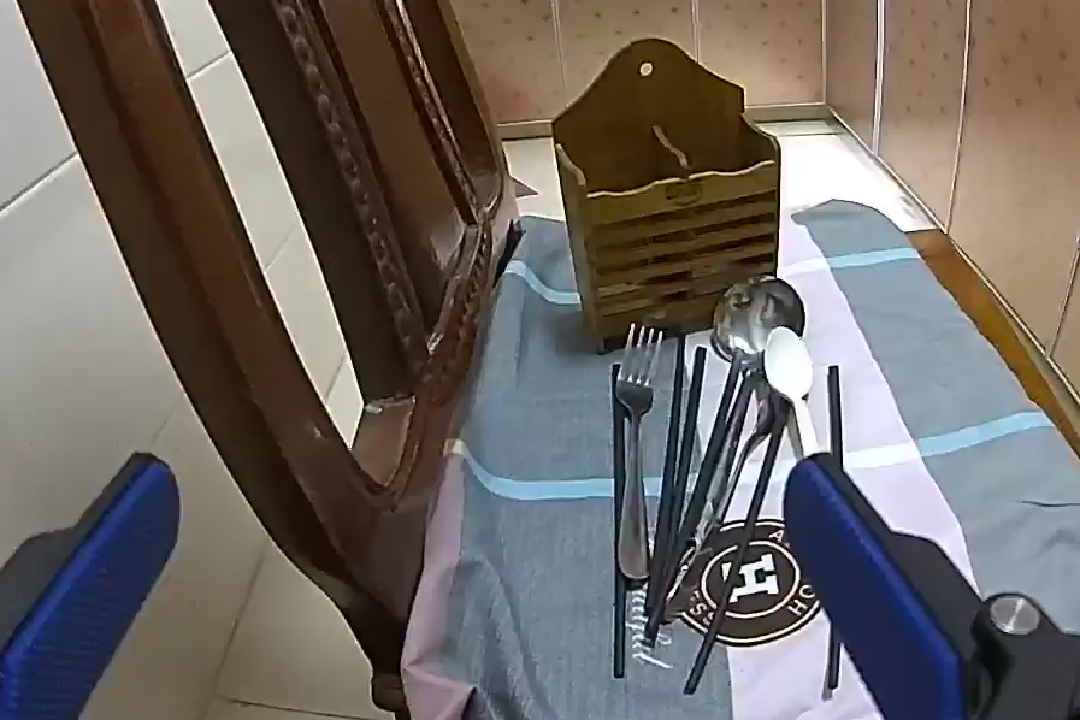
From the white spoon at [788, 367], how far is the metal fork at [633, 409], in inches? 3.9 inches
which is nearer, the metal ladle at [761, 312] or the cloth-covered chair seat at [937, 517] the cloth-covered chair seat
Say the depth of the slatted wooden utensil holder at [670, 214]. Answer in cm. 45.6 centimetres
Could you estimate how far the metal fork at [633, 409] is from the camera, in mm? 443 millimetres
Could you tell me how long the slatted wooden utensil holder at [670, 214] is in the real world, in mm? 205 millimetres
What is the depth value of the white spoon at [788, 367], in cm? 42.2 centimetres
